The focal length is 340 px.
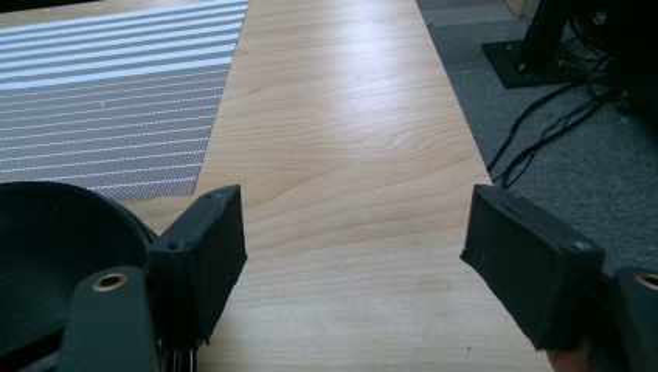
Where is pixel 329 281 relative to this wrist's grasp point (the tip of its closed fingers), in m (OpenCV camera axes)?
(-0.008, 0.039, 0.056)

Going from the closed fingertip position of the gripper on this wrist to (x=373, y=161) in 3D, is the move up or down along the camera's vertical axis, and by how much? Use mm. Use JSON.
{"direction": "up", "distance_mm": 24}

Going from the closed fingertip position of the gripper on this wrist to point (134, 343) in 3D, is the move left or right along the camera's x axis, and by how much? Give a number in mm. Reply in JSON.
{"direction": "left", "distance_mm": 39}

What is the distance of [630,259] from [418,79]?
0.903 m

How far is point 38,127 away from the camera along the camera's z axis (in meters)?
0.280

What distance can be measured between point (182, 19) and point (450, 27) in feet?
4.883

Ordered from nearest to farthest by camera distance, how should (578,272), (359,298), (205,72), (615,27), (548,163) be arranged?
1. (578,272)
2. (359,298)
3. (205,72)
4. (548,163)
5. (615,27)

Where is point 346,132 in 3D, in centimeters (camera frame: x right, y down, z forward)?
(1.3, -3.8, 23.3)

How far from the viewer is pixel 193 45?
0.338 meters

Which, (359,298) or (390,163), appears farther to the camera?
(390,163)

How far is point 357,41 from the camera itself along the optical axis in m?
0.304

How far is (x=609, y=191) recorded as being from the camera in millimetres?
932

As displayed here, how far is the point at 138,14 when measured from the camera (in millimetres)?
402

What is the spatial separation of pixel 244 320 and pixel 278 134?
0.129 m

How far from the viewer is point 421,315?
15.3 cm

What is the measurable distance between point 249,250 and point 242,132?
0.098m

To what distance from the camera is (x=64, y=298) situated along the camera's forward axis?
0.175m

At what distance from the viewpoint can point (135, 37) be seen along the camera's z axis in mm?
365

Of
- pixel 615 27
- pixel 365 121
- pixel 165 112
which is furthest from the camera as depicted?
pixel 615 27

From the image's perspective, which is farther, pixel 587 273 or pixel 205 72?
pixel 205 72

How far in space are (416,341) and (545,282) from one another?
0.307 ft

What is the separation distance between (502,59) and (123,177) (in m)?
1.452

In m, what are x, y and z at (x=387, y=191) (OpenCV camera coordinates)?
(0.035, 0.003, 0.198)

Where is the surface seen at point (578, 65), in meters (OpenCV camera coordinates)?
(0.924, -0.448, 1.232)

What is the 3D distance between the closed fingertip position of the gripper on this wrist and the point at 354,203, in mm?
83

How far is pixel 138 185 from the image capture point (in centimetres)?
22.5

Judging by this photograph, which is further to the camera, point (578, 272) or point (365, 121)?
point (365, 121)
